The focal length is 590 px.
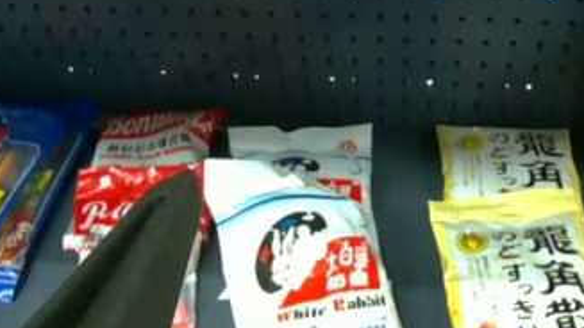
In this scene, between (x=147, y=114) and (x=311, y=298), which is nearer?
(x=311, y=298)

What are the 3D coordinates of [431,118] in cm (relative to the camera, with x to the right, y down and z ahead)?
(12.5, -4.1, 51.6)

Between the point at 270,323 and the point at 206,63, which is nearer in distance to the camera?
the point at 270,323

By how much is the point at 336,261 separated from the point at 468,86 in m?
0.206

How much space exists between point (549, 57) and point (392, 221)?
183 millimetres

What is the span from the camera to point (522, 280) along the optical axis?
1.257 feet

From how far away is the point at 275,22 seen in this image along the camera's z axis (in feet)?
1.577

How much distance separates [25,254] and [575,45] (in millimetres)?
454

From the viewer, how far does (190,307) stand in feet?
1.386

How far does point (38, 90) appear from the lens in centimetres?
58.5

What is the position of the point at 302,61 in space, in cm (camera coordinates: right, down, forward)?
(1.1, -8.5, 50.3)

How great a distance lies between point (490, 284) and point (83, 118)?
15.33 inches

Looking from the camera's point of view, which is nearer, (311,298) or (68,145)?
(311,298)

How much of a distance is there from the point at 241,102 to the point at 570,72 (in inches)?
11.22

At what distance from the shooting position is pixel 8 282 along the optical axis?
1.511 ft

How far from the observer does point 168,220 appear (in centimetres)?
11.4

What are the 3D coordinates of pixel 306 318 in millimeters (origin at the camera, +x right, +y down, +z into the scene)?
(9, 99, 371)

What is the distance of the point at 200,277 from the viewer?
1.447 feet

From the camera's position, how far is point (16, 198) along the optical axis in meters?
0.499

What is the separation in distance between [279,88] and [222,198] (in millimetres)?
146

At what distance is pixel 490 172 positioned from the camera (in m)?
0.459
